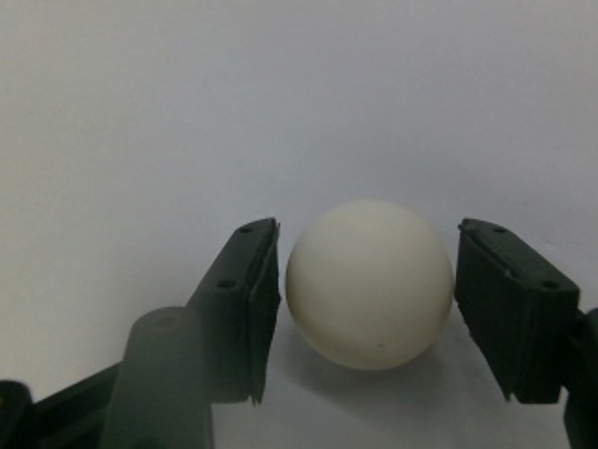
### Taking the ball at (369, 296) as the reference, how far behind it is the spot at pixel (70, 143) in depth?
Approximately 9.4 centimeters

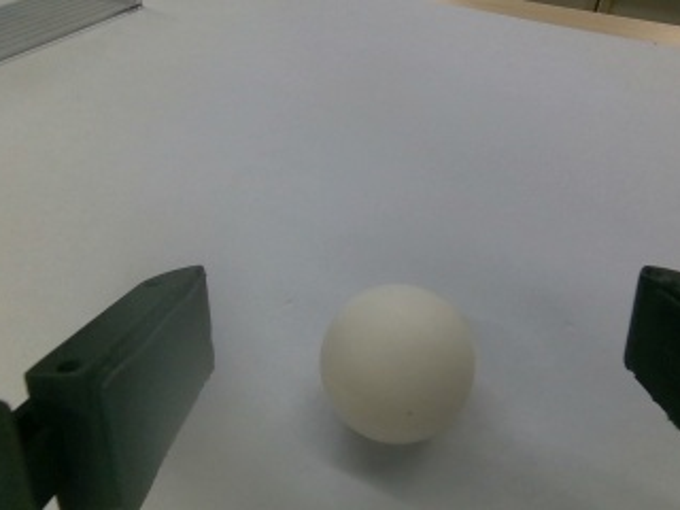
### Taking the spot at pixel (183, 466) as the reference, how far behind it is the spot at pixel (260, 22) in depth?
Approximately 21.5 centimeters

